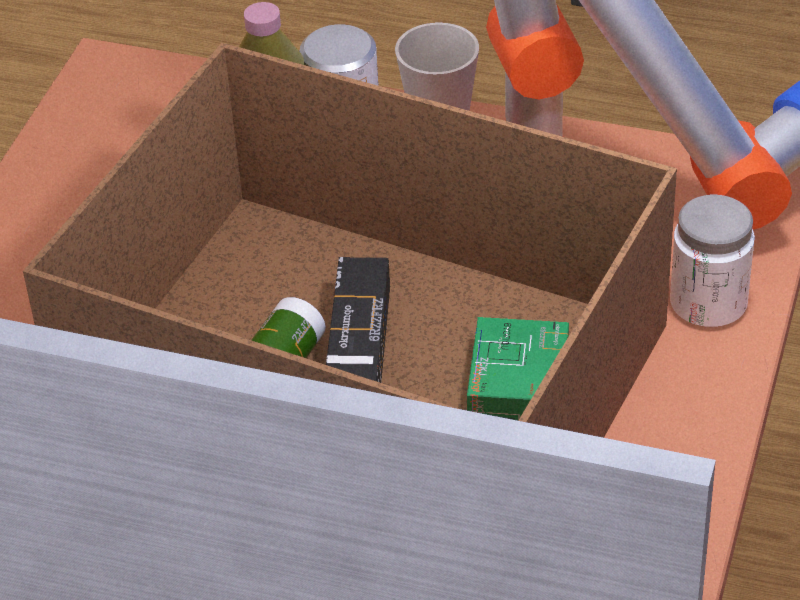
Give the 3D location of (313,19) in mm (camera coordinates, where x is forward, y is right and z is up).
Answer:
(3246, -131, 423)

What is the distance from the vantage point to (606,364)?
161.9 centimetres

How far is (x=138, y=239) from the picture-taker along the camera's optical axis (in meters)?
1.733

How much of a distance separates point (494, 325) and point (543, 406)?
24.4 cm

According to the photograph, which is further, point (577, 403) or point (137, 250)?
point (137, 250)

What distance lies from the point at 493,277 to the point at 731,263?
0.693ft

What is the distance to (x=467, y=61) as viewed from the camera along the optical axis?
1936mm

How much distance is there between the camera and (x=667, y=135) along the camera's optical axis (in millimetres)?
1935

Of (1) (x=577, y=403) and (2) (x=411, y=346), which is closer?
(1) (x=577, y=403)

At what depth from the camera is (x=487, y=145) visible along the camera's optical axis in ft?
5.618

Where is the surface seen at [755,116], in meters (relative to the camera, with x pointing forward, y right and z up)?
(3.043, 0.503, 0.260)

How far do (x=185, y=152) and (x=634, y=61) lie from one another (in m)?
0.373

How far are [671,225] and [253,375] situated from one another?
0.526 metres

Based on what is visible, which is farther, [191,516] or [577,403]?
[577,403]

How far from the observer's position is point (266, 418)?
1.261 metres

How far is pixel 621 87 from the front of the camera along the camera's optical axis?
310.1 cm

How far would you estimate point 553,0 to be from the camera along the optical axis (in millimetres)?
1739
